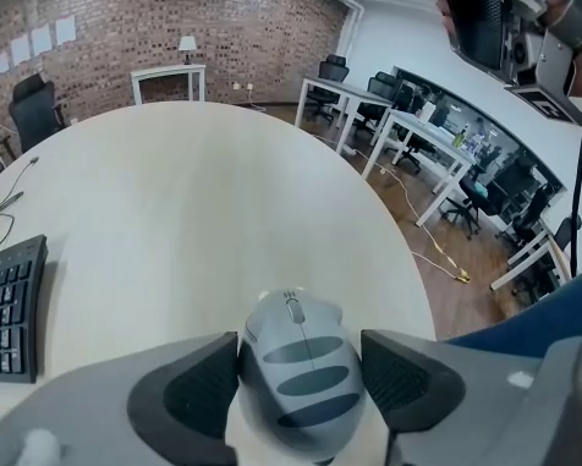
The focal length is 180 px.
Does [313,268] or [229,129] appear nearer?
[313,268]

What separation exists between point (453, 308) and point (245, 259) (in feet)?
5.129

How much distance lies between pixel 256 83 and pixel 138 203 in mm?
3511

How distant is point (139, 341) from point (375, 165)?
8.393 ft

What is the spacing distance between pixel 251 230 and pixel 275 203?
0.162ft

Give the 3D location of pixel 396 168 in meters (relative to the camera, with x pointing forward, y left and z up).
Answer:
(2.290, -1.467, 0.922)

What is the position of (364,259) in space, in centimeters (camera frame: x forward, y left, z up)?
(17.7, -7.5, -2.7)

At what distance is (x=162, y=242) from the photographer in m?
0.147

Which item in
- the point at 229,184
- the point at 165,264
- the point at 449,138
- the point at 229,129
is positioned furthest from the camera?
the point at 449,138

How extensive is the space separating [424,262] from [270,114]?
302.7 centimetres

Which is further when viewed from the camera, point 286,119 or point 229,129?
point 286,119

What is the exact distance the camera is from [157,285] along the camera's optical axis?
0.401ft

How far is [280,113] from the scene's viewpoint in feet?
9.481

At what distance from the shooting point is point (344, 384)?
0.237 feet

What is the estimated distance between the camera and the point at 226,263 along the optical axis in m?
0.148

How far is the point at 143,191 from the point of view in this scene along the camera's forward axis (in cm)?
18.4

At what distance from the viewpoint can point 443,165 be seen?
295.5 centimetres

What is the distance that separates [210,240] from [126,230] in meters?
0.089

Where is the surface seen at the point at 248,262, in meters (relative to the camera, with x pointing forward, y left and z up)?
(0.153, 0.036, -0.025)

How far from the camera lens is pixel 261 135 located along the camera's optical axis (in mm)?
333

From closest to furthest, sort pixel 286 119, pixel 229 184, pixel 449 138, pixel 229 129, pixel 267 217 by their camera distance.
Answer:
pixel 267 217, pixel 229 184, pixel 229 129, pixel 449 138, pixel 286 119

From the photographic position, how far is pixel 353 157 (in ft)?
7.283
